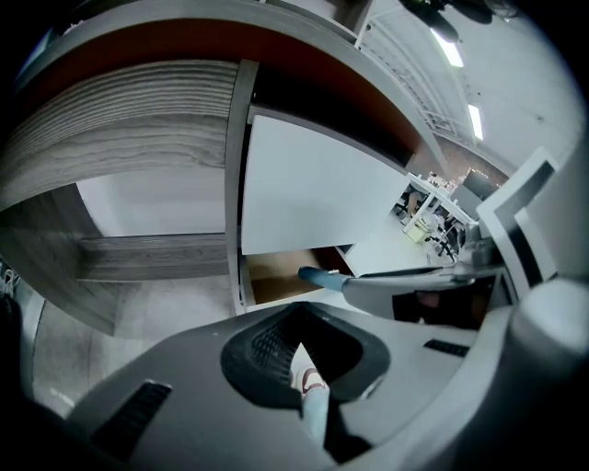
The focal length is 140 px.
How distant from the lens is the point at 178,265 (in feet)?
1.336

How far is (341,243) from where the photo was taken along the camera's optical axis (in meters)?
0.195

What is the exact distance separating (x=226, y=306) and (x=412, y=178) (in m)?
2.484

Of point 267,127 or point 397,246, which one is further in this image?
point 397,246

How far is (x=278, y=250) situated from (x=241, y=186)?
0.077m

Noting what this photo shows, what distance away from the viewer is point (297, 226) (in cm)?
13.8

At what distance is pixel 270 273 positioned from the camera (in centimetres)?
25.5

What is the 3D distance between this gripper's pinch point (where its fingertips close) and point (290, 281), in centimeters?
15.2

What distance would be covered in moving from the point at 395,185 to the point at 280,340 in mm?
201

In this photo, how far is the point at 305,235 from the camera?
15.1 centimetres

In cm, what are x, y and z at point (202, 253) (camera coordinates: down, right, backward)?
(6.0, -32.2, -42.2)

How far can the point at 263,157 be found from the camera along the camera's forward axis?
8.2 cm

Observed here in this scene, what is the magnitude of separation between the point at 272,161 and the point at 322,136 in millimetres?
39

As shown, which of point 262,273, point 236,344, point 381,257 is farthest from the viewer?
point 381,257

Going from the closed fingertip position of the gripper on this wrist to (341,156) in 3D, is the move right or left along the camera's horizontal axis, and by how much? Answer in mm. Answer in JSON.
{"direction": "right", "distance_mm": 28}

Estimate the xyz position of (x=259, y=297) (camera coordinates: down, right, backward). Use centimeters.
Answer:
(10.3, -6.3, -21.8)

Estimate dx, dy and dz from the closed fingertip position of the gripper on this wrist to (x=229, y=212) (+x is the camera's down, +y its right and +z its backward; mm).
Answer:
(-75, -68, -7)

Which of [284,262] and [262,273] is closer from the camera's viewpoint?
[262,273]

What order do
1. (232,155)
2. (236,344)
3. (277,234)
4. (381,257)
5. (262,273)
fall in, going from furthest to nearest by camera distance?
1. (381,257)
2. (262,273)
3. (277,234)
4. (232,155)
5. (236,344)

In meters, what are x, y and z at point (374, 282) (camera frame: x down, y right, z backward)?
(0.037, 0.061, -0.099)

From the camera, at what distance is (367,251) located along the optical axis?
3.880 ft

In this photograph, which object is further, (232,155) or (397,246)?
(397,246)

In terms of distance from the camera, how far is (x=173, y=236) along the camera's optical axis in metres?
0.353

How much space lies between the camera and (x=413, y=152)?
13.6 cm

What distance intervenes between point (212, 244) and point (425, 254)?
242.0cm

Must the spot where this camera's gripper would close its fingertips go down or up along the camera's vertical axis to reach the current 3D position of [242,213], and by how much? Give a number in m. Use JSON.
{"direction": "up", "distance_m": 0.072}

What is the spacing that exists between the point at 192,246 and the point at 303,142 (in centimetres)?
47.7
